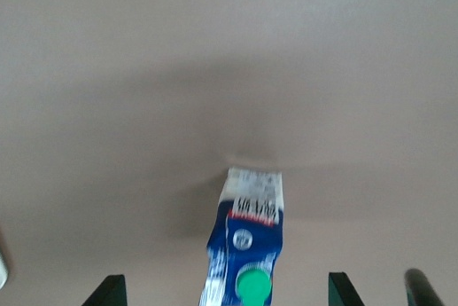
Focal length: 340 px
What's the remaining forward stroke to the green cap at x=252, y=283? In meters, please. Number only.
0.13
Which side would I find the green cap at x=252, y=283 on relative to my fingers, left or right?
right
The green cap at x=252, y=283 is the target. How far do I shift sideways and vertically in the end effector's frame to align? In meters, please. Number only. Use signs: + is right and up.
0.01, -0.07
